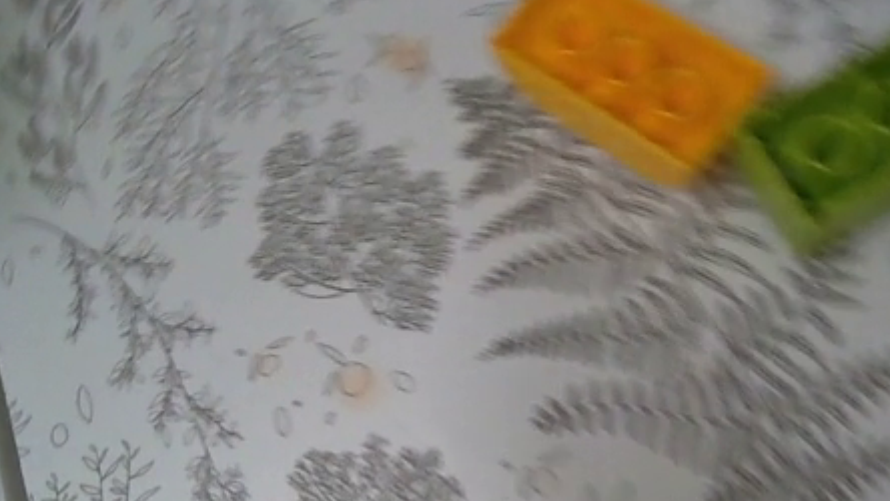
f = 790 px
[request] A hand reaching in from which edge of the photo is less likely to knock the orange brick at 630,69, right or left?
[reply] left
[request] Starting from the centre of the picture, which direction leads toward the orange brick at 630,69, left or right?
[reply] right
